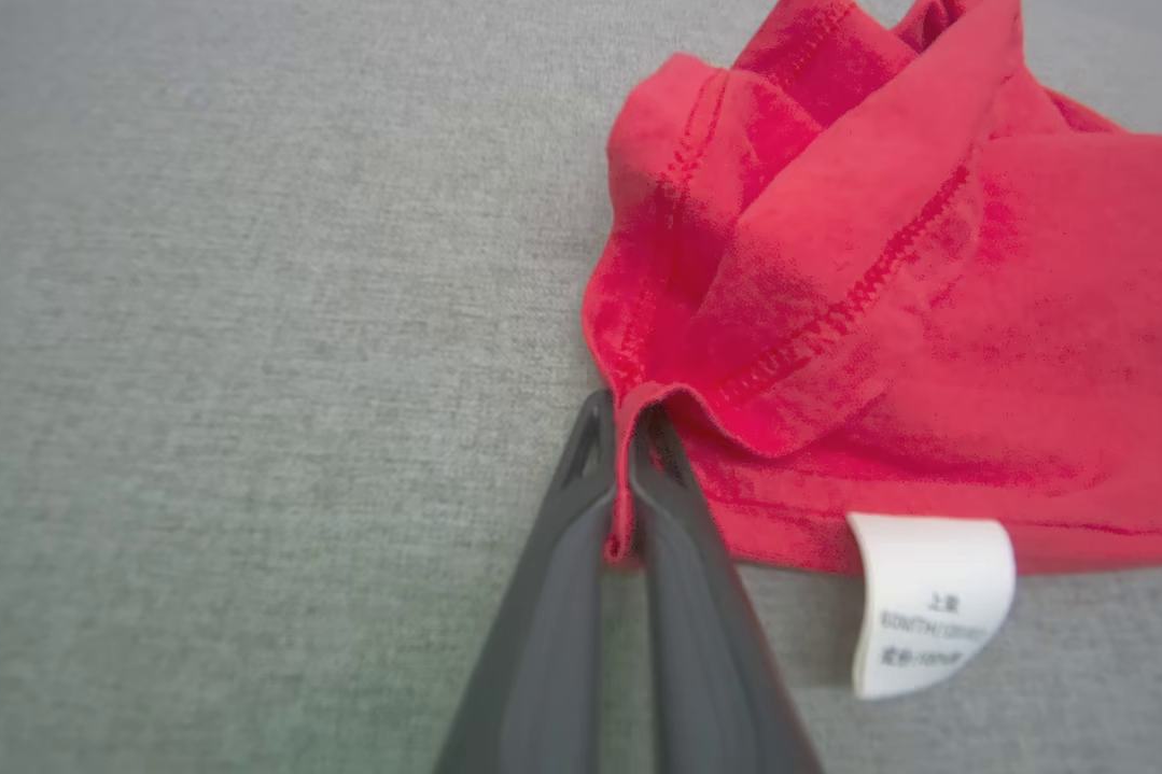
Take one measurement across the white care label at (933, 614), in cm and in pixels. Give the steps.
Physical size ≈ 2.7 cm
Endpoints: (932, 518), (935, 684)
Apparent size = sqrt((935 - 932)^2 + (684 - 518)^2) = 166 px
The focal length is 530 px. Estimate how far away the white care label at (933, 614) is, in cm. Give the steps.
Distance from the camera = focal length * physical size / apparent size = 530 * 2.7 / 166 = 8.6 cm
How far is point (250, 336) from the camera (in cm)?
10.4
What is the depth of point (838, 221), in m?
0.09
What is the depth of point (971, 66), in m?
0.12
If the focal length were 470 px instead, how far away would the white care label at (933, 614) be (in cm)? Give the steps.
Distance from the camera = focal length * physical size / apparent size = 470 * 2.7 / 166 = 7.6 cm
